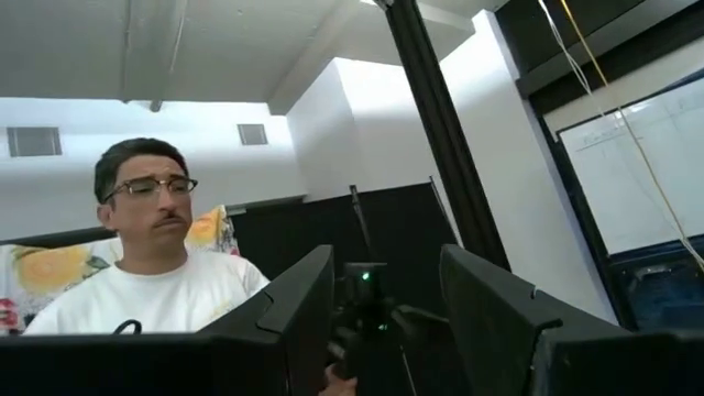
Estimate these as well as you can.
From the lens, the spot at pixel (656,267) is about 239.3 cm away.
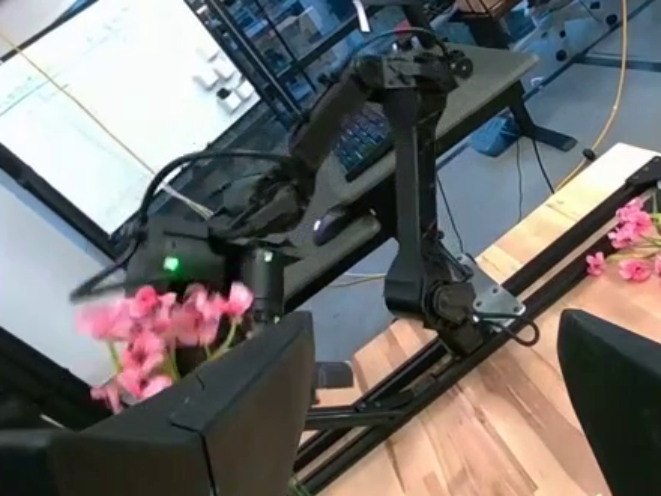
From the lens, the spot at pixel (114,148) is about 275.8 cm away.
